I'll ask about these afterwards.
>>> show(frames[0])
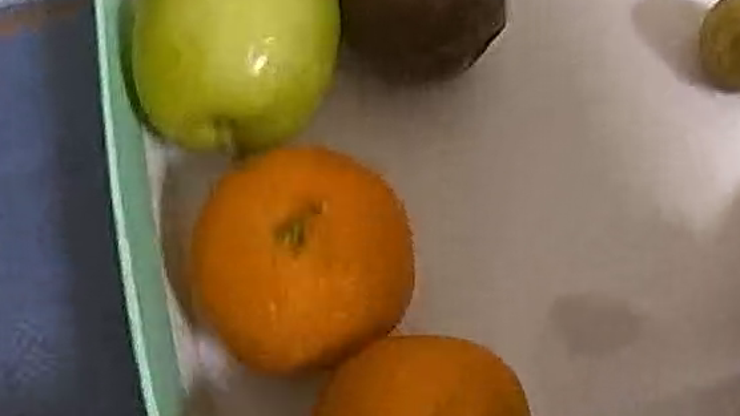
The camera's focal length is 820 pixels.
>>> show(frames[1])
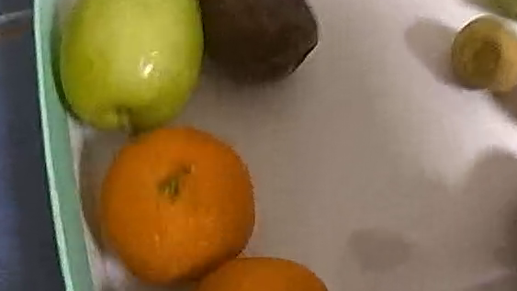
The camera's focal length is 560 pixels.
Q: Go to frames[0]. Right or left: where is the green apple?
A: left
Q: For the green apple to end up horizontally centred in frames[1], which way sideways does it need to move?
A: right
